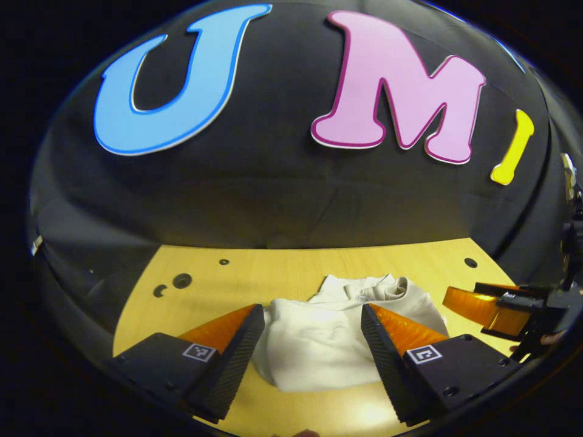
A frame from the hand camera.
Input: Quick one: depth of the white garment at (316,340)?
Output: 247 mm
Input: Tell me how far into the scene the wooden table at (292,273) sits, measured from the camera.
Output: 433 mm
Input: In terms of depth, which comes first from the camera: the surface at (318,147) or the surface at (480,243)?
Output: the surface at (318,147)
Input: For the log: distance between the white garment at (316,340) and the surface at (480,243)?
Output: 730 mm
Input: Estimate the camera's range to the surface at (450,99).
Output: 180 mm
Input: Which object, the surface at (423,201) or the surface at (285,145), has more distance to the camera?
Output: the surface at (423,201)
